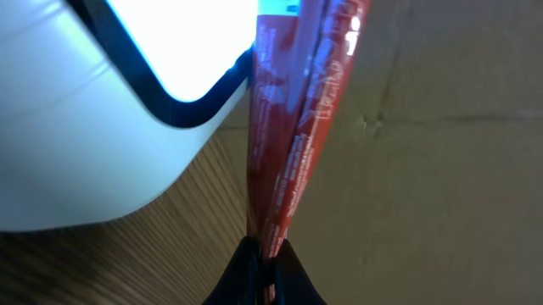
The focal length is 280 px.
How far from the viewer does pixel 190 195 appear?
0.18 meters

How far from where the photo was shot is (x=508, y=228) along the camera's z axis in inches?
8.81

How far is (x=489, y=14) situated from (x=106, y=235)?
21.3cm

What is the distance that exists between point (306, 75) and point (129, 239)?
4.49 inches

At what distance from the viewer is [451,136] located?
0.19 meters

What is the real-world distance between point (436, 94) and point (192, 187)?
165 millimetres

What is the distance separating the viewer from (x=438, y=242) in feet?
0.84

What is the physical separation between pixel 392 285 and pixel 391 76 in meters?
0.26

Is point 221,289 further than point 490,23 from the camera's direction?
No

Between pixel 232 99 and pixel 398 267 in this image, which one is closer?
pixel 232 99

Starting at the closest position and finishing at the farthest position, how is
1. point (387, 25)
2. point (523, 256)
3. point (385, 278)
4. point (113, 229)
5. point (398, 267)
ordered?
1. point (113, 229)
2. point (387, 25)
3. point (523, 256)
4. point (398, 267)
5. point (385, 278)

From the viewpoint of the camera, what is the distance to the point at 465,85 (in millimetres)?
163

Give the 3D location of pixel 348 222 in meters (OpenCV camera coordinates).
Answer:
(0.077, 0.069, 0.268)

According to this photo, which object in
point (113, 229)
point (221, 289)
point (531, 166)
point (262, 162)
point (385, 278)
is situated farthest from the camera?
point (385, 278)

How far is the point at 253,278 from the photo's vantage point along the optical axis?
7.0 centimetres

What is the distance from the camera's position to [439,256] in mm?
267

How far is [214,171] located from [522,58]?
0.650ft

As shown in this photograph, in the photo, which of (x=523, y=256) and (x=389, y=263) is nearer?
(x=523, y=256)

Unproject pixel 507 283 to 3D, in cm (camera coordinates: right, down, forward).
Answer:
(23.3, 12.9, 26.7)

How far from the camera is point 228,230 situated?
0.23 m

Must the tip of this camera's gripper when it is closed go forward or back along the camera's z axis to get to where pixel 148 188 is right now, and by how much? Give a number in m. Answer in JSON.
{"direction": "back", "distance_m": 0.031}

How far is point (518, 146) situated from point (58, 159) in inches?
9.42

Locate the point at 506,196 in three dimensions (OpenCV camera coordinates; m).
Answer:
(0.178, 0.034, 0.205)

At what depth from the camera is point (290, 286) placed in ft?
0.20

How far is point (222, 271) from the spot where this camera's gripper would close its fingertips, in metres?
0.14

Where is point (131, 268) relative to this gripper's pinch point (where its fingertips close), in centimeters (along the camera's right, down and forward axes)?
(-6.5, 2.1, 3.5)

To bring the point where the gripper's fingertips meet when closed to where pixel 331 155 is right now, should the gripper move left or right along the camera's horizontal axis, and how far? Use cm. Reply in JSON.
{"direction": "right", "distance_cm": 5.0}
